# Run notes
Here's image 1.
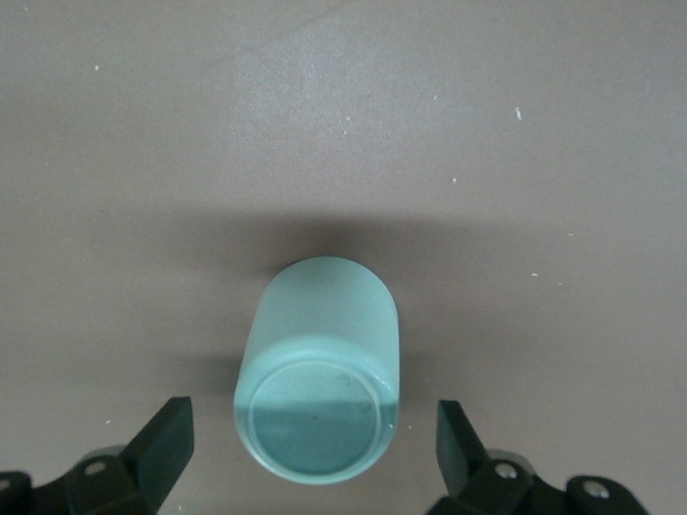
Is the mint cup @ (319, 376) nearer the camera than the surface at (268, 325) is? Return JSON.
{"value": true}
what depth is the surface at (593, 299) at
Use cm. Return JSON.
{"value_cm": 21.4}
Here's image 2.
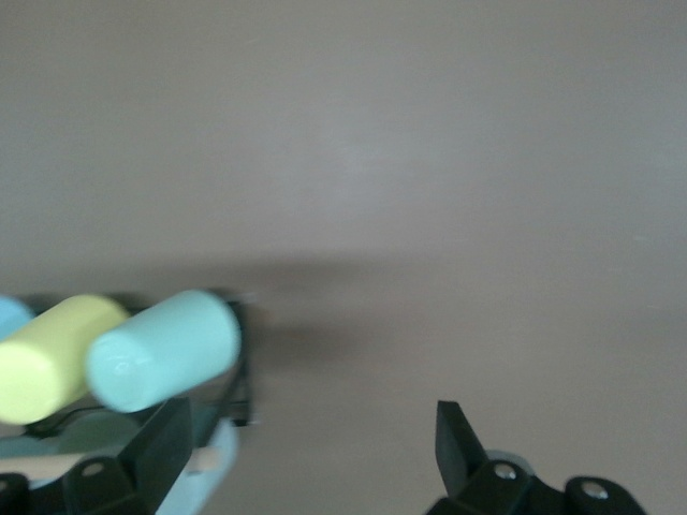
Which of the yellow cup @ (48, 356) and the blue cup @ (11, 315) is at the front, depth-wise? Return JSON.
{"value": "yellow cup"}
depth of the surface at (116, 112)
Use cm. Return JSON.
{"value_cm": 40.0}
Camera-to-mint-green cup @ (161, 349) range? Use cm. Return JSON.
{"value_cm": 28.1}
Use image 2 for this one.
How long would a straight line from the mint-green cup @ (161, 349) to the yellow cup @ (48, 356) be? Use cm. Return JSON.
{"value_cm": 7.1}
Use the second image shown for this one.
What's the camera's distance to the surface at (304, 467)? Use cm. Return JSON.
{"value_cm": 45.6}
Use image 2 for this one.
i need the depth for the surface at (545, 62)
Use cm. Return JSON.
{"value_cm": 41.6}
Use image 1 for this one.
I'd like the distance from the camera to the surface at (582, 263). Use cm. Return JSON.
{"value_cm": 20.9}
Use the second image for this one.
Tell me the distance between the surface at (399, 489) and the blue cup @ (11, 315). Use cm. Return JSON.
{"value_cm": 41.7}
